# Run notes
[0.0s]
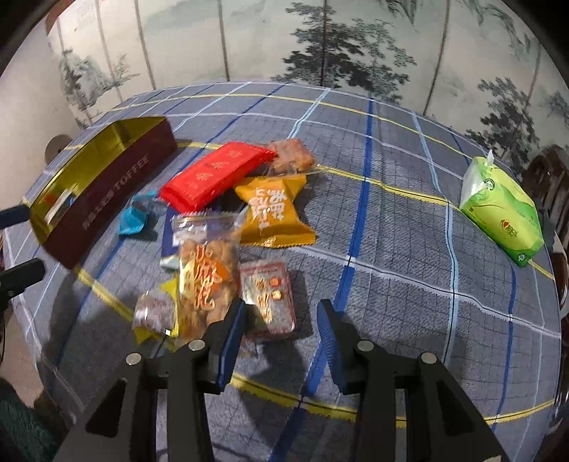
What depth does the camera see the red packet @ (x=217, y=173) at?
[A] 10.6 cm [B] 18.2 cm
B
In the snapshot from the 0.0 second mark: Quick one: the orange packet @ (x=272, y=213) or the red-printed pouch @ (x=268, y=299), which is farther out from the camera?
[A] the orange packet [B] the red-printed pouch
A
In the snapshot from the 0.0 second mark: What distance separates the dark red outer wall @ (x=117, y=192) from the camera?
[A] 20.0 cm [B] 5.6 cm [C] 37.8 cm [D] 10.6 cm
A
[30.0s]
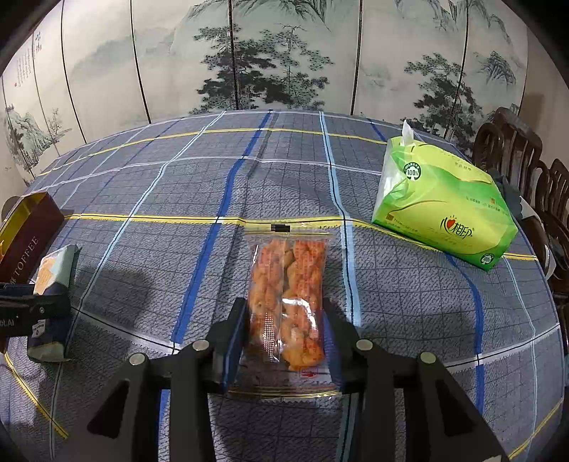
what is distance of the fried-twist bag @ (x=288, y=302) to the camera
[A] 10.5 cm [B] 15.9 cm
A
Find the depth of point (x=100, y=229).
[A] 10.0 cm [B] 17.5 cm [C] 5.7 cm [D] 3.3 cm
B
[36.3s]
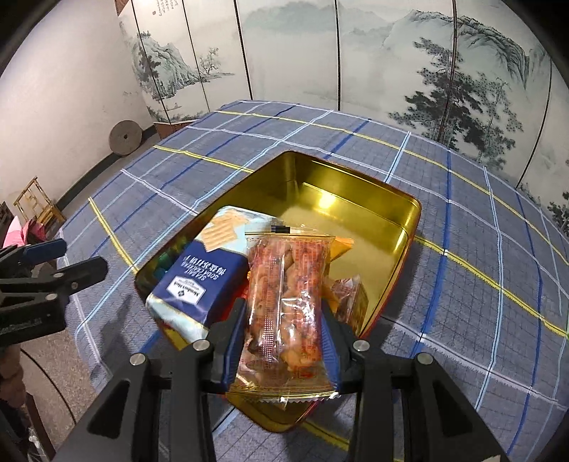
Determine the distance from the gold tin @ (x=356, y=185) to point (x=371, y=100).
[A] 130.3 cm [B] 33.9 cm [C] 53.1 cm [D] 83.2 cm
D
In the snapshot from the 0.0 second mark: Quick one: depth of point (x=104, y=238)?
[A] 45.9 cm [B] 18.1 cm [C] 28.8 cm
B
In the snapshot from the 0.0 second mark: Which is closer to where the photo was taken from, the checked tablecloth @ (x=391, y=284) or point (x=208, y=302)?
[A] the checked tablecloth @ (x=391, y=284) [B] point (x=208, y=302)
B
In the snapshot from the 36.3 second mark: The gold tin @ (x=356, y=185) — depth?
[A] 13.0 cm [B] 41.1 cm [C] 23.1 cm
C
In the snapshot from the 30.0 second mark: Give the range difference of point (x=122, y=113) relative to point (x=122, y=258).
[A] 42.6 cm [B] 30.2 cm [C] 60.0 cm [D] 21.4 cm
C
